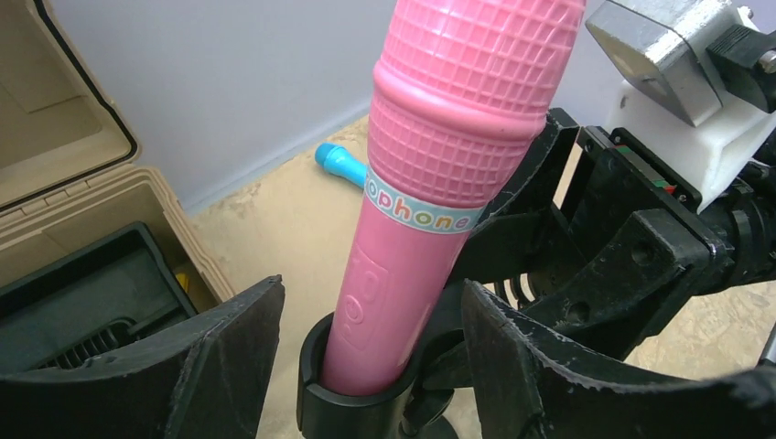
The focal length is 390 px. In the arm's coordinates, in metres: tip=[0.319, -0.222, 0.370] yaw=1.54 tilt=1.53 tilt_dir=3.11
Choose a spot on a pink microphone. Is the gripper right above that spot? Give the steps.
Pink microphone: pixel (469, 68)
Spot straight below the gripper: (372, 287)
Gap right in the image ~ 0.024 m
Gap up in the image ~ 0.001 m
Image right, in the arm's axes = (cos(yaw), sin(yaw)) = (cos(1.54), sin(1.54)) = (0.031, 1.000)
Image up, in the arm's axes = (-sin(yaw), cos(yaw)) = (-1.000, 0.031)
Move = gap right * image right + gap up * image up = 0.024 * (0.031, 1.000) + 0.001 * (-1.000, 0.031) = (0.000, 0.024) m
New position = tip + move = (0.319, -0.222) + (0.000, 0.024) = (0.319, -0.198) m
Length of the move = sqrt(0.000**2 + 0.024**2) = 0.024 m
Lined up (within 0.02 m)? 0.024 >= 0.02, so no
